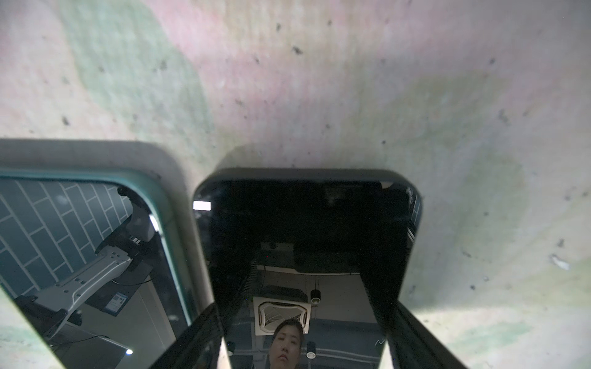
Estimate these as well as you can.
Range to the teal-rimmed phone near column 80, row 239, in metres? roughly 0.071 m
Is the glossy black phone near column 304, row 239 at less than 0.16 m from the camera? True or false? true
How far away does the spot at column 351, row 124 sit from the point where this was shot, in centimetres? roughly 6.4 cm
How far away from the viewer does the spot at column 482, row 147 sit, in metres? roughly 0.066 m
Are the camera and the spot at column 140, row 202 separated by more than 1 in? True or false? true
